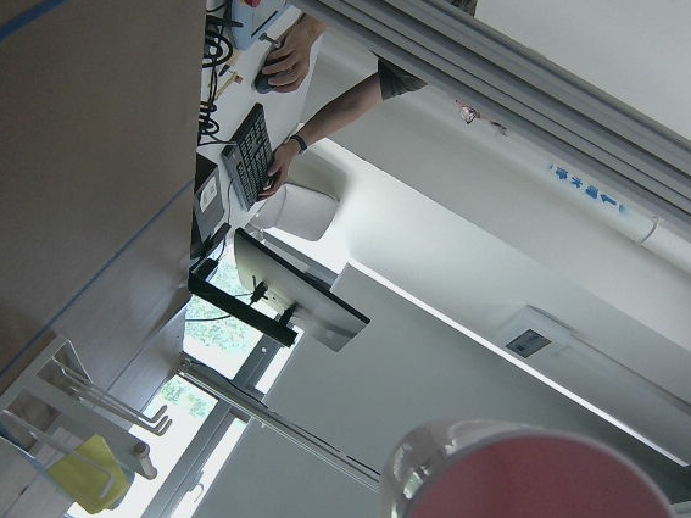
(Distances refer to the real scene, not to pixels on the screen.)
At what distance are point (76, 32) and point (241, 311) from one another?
92.4 cm

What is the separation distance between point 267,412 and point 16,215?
1.043 meters

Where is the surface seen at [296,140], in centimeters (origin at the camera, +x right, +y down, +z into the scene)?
(-13.8, -33.6, 160.4)

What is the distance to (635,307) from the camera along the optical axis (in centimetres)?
239.5

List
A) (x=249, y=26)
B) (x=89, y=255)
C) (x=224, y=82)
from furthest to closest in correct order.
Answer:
(x=224, y=82), (x=249, y=26), (x=89, y=255)

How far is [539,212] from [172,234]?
196.5 centimetres

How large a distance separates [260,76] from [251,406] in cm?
80.4

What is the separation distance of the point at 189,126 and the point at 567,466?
0.642m

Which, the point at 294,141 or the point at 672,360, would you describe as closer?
the point at 294,141

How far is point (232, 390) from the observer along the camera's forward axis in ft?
4.745

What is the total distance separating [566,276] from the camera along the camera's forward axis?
94.06 inches

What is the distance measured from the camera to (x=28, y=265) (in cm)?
55.4

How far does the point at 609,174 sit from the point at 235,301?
972 millimetres

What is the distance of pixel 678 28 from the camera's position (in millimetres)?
2139

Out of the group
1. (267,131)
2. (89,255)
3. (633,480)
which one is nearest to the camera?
(633,480)

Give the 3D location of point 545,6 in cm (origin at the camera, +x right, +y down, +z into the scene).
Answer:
(81.8, -103.3, 230.5)

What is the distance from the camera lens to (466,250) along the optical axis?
2.556 metres

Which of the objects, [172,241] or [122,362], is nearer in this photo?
[172,241]

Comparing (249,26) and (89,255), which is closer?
(89,255)

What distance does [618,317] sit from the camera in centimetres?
241.7

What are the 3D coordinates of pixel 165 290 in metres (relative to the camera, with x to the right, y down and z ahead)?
(-0.319, 0.056, 1.002)

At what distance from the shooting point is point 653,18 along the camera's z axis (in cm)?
215.3

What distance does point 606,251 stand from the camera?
97.49 inches
